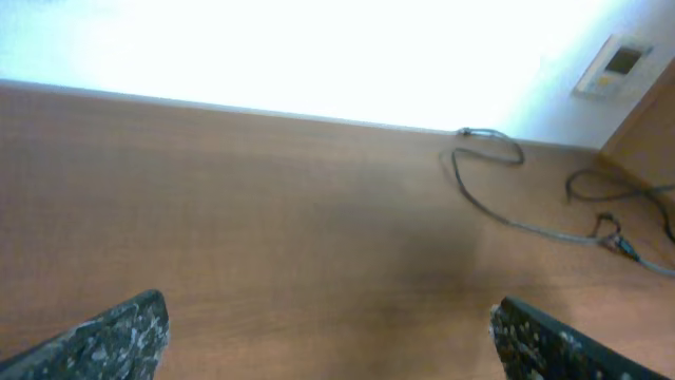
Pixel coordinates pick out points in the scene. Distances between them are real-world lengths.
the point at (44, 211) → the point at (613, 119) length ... 45.7 inches
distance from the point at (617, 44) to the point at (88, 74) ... 39.5 inches
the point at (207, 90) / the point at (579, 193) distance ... 28.6 inches
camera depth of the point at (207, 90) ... 22.3 inches
